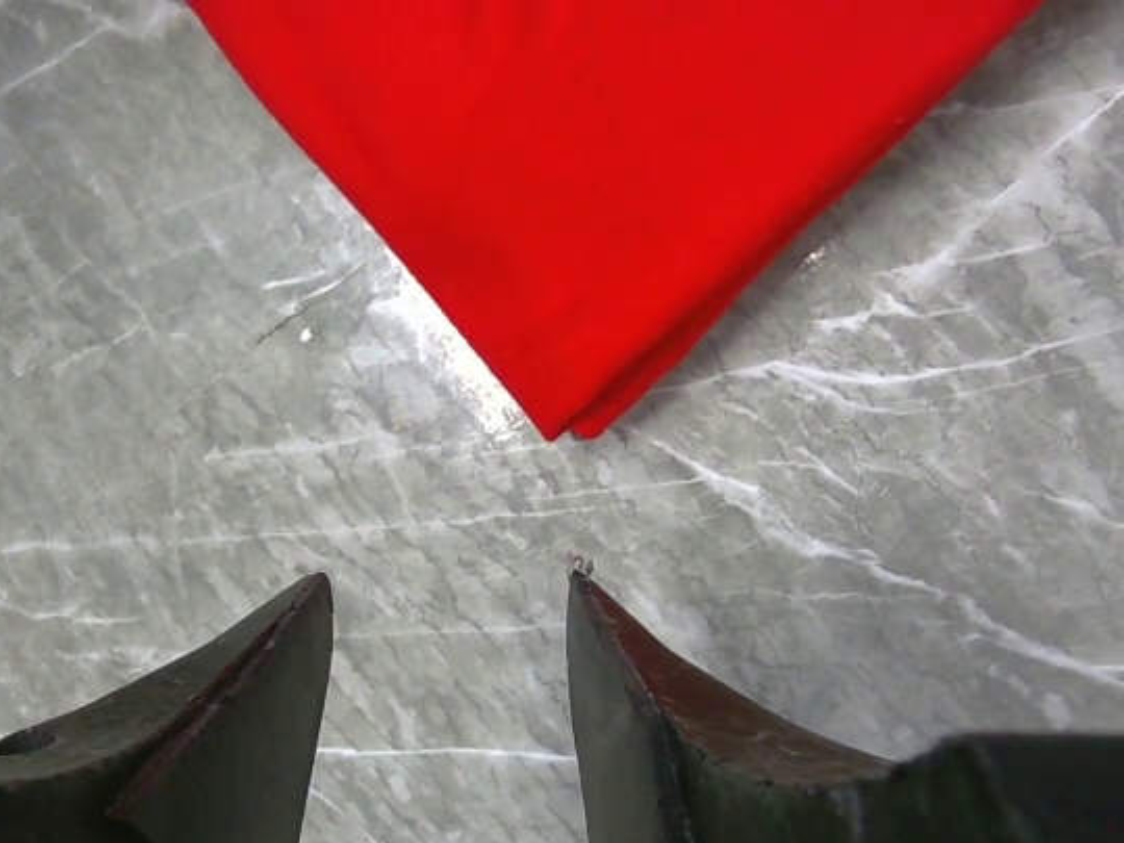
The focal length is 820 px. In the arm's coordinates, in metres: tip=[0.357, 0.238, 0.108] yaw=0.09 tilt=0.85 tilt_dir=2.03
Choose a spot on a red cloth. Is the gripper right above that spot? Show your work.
Red cloth: pixel (585, 167)
Going straight down, the gripper lands at: (584, 527)
Gap right in the picture: about 0.006 m
Gap up in the picture: about 0.092 m
Picture right, in the arm's axes = (cos(yaw), sin(yaw)) = (cos(0.09), sin(0.09)) = (0.996, 0.090)
Picture up, in the arm's axes = (-sin(yaw), cos(yaw)) = (-0.090, 0.996)
Move = gap right * picture right + gap up * picture up = 0.006 * (0.996, 0.090) + 0.092 * (-0.090, 0.996) = (-0.002, 0.092) m
Target = tip + move = (0.357, 0.238) + (-0.002, 0.092) = (0.355, 0.330) m
Distance to move = sqrt((-0.002)^2 + 0.092^2) = 0.092 m
Lined up (within 0.02 m)? 0.092 >= 0.02, so no
